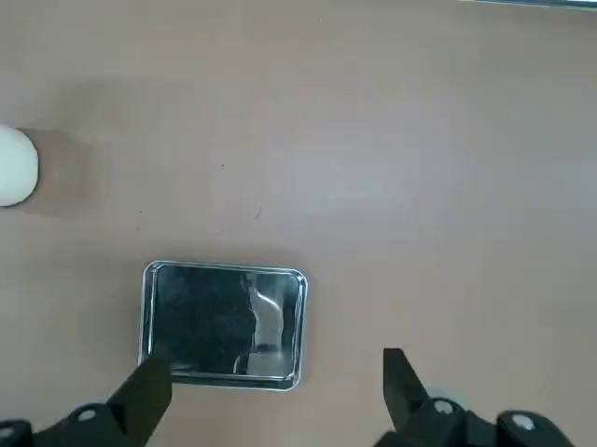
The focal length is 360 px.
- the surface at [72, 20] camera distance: 57.2 cm
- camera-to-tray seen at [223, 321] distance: 59.3 cm
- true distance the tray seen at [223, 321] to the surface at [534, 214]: 55.8 cm
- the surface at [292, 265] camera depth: 60.3 cm
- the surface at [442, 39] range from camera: 59.6 cm
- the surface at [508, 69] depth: 60.2 cm
